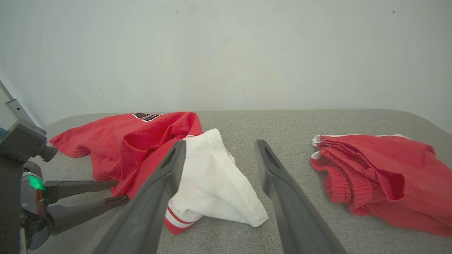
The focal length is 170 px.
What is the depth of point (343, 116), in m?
0.36
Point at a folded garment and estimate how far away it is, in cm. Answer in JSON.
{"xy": [381, 176], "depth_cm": 15.6}
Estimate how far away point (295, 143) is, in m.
0.29
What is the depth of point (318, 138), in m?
0.26
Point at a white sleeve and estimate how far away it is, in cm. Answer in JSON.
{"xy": [215, 183], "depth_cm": 18.9}
